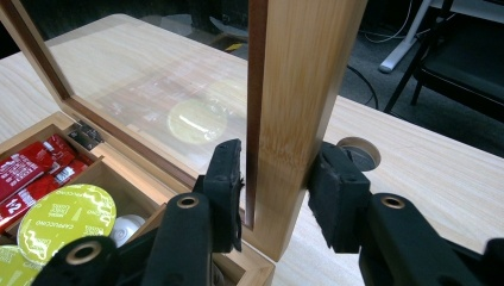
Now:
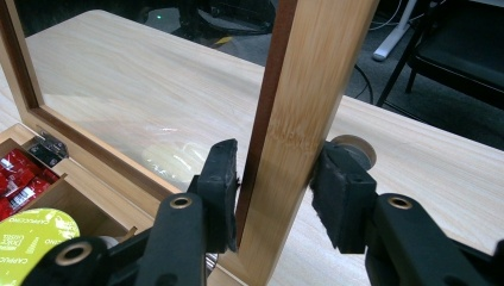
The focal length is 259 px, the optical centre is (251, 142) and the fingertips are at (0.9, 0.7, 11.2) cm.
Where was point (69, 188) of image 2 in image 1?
[106, 168]
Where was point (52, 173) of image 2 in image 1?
[91, 155]
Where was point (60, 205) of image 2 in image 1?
[98, 182]
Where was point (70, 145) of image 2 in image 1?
[102, 133]
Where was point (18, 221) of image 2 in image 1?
[64, 193]
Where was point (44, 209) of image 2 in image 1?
[85, 184]
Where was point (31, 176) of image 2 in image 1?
[71, 158]
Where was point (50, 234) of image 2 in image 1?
[91, 206]
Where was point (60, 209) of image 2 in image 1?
[98, 185]
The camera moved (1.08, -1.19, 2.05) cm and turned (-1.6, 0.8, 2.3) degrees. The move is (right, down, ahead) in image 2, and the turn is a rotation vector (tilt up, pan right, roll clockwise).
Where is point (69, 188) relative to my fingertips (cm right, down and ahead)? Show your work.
Same point in image 1: (106, 168)
Lens distortion: small
Corrected for the turn = (106, 168) rotated by (1.6, -0.8, -2.3) degrees = (103, 167)
Disparity in x = 103 - 69 = 34 px
Pixels from centre = 103 - 251 = -148 px
Depth = (focal length * move right - pixels from centre * move ahead) / disparity = (259 * 1.08 - (-148) * 2.05) / 34 = (279.72 - (-303.4)) / 34 = 583.12 / 34 = 17.2 cm
Right of the camera = (x - centre x) * depth / focal length = (69 - 251) * 17.2 / 259 = -12.1 cm
Down from the camera = (y - centre y) * depth / focal length = (188 - 142) * 17.2 / 259 = 3.1 cm
From the fingertips = (right, down, depth) - fingertips = (-12.1, 3.1, 17.2) - (0.9, 0.7, 11.2) = (-13.0, 2.4, 6.0) cm
Is that point where the fingertips would close? no
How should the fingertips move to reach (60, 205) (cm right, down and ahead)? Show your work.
Same point in image 1: (98, 182)
Lens distortion: small
Corrected for the turn = (98, 182) rotated by (1.6, -0.8, -2.3) degrees = (95, 181)
Disparity in x = 95 - 60 = 35 px
Pixels from centre = 95 - 251 = -156 px
Depth = (focal length * move right - pixels from centre * move ahead) / disparity = (259 * 1.08 - (-156) * 2.05) / 35 = (279.72 - (-319.8)) / 35 = 599.52 / 35 = 17.1 cm
Right of the camera: about -12.8 cm
Down from the camera: about 4.2 cm
From the fingertips = (right, down, depth) - fingertips = (-12.8, 4.2, 17.1) - (0.9, 0.7, 11.2) = (-13.7, 3.5, 5.9) cm
Is that point where the fingertips would close? no
